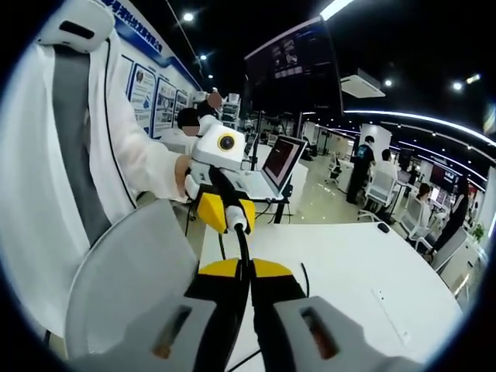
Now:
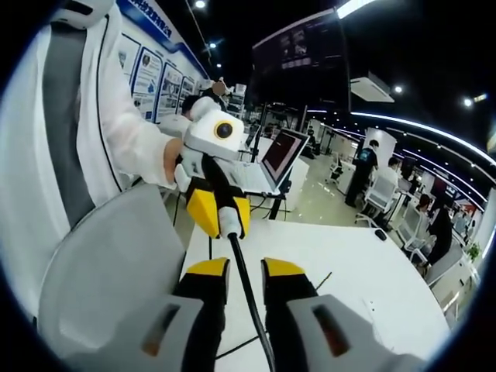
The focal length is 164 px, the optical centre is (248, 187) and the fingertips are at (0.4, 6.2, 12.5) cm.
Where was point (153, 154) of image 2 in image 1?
[164, 171]
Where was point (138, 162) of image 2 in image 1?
[150, 179]
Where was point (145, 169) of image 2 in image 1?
[157, 185]
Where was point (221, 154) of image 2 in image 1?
[226, 165]
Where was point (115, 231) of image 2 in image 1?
[134, 245]
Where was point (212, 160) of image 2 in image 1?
[219, 170]
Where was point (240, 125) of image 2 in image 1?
[242, 137]
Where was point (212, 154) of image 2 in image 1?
[218, 166]
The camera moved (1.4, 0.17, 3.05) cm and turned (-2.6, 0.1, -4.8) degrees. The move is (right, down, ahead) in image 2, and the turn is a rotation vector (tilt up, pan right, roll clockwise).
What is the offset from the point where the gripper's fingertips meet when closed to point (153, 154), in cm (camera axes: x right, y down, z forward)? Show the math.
In image 1: (164, 171)
Lens distortion: too large to triangulate
Depth by eye ≈ 24.7 cm
Right of the camera ≈ -16.5 cm
Down from the camera ≈ -5.7 cm
From the fingertips = (right, down, depth) − fingertips = (-16.5, -5.7, 24.7) − (0.4, 6.2, 12.5) = (-16.9, -11.9, 12.2) cm
Would closing now pinch that exact spot? no
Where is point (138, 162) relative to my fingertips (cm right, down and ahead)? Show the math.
In image 1: (150, 179)
Lens distortion: too large to triangulate
Depth by eye ≈ 25.1 cm
Right of the camera ≈ -20.5 cm
Down from the camera ≈ -4.6 cm
From the fingertips = (right, down, depth) − fingertips = (-20.5, -4.6, 25.1) − (0.4, 6.2, 12.5) = (-20.9, -10.8, 12.6) cm
Would closing now pinch that exact spot? no
